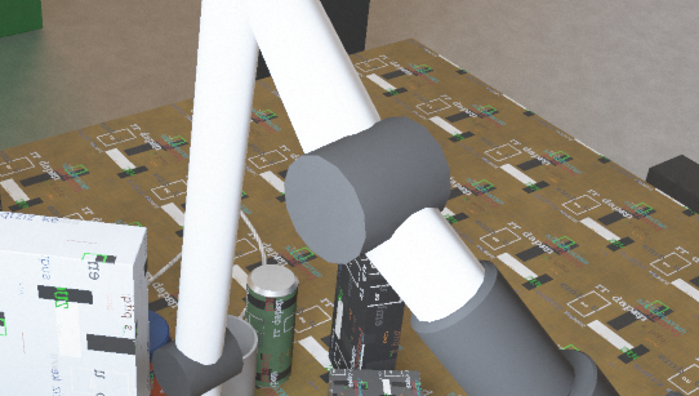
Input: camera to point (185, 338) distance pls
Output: Roughly 928 mm
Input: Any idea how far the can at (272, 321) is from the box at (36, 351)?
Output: Roughly 280 mm
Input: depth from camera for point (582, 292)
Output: Roughly 1382 mm
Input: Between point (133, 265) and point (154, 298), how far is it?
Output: Roughly 438 mm
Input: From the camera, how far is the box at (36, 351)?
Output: Roughly 921 mm
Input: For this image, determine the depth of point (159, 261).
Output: Roughly 1355 mm
